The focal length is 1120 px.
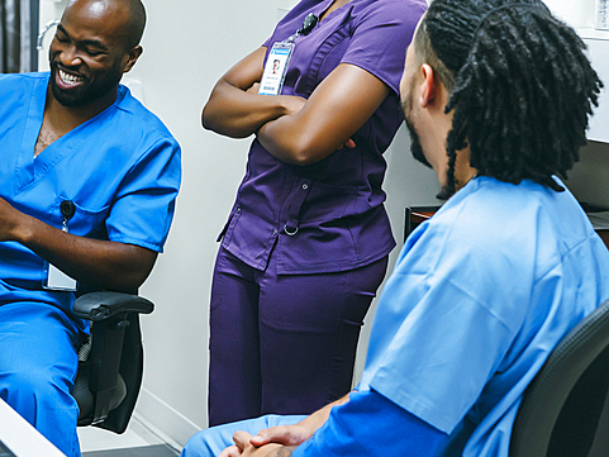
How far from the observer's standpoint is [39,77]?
7.56 ft

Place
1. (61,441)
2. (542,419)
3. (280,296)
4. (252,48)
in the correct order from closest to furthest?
(542,419) → (61,441) → (280,296) → (252,48)

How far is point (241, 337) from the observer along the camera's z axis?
7.41ft

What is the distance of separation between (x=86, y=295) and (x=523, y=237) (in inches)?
40.4

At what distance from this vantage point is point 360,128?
2.12m

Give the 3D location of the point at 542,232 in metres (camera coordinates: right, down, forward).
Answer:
(0.27, 0.00, 1.30)

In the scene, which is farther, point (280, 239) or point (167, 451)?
point (167, 451)

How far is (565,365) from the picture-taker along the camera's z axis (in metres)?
1.17

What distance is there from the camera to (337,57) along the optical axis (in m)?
2.14

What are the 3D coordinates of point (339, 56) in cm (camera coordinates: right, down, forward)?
(7, -33, 214)

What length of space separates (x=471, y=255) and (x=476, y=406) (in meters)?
0.18

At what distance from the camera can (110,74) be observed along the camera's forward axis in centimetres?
228

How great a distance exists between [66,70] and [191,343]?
1.28 metres

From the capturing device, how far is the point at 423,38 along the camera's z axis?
4.74 feet

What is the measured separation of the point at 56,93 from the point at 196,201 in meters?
1.05

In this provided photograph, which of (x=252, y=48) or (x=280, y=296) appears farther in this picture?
(x=252, y=48)

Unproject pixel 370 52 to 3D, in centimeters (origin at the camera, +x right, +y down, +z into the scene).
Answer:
(12, -32, 205)

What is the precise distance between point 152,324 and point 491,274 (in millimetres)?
2474

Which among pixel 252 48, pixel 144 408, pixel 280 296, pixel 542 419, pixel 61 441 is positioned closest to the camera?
pixel 542 419

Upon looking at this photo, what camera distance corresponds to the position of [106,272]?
6.95 feet

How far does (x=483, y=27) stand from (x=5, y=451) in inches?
28.6

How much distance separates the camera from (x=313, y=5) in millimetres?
2344

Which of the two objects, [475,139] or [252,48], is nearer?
[475,139]
